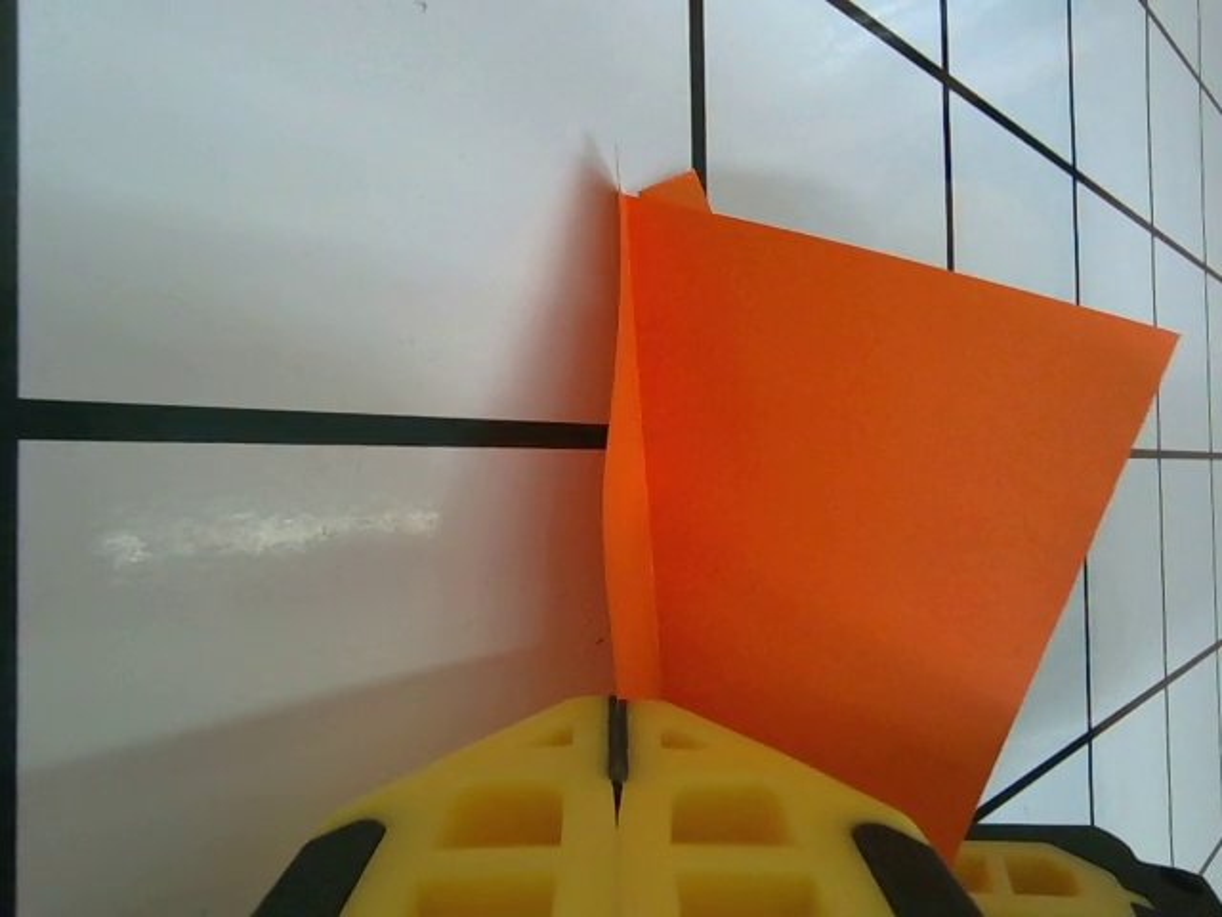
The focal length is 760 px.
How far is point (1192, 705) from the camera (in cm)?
35.8
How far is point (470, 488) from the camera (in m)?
0.104
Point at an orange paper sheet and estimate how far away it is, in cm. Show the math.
Position in the image: (867, 449)
Edge pixels: (613, 404), (1066, 598)
Size in pixels = sqrt((1066 - 613)**2 + (598 - 404)**2) = 493 px
Physical size ~ 7.0 cm
Depth = focal length * physical size / size in pixels = 760 * 7.0 / 493 = 10.8 cm
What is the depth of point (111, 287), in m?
0.077
